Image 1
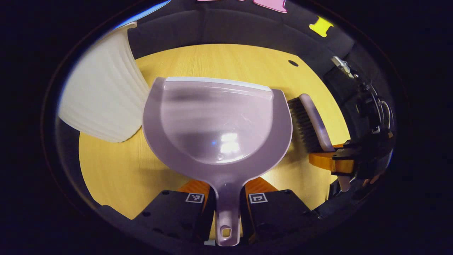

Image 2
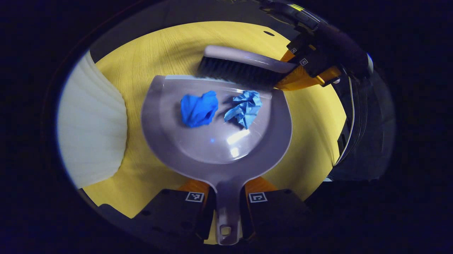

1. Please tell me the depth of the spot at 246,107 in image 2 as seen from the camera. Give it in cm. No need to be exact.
Looks like 15 centimeters.
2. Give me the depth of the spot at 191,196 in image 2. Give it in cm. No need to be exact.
Close to 7 centimeters.
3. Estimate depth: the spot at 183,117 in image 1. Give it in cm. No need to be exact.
That's 15 centimeters.
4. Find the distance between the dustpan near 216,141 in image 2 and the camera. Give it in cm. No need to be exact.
Roughly 16 centimeters.
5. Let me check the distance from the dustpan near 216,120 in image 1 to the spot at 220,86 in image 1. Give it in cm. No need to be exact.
approx 6 centimeters
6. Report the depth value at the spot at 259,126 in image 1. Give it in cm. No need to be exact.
Around 17 centimeters.
